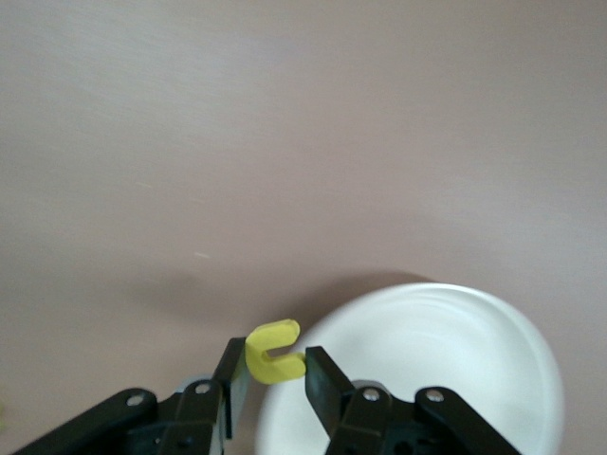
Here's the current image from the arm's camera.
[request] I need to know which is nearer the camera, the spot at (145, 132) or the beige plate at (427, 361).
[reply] the spot at (145, 132)
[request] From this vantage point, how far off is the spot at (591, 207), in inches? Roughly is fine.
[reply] 10 in
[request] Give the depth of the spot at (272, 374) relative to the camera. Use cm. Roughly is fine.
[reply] 15 cm
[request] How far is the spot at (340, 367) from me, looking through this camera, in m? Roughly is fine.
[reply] 0.24 m
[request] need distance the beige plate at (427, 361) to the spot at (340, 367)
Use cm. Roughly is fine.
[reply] 6 cm
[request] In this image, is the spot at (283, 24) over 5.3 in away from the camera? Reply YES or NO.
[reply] YES
